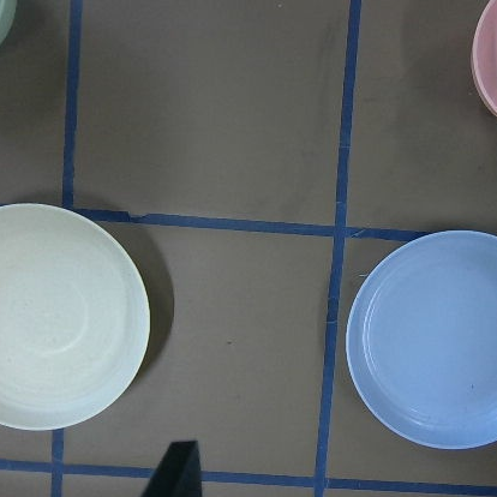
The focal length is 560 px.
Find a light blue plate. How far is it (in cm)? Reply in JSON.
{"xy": [455, 339], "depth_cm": 52.3}
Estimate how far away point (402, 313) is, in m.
0.517
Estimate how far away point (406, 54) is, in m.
0.501
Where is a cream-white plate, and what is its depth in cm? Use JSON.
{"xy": [37, 316], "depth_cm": 50.3}
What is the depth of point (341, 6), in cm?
49.5
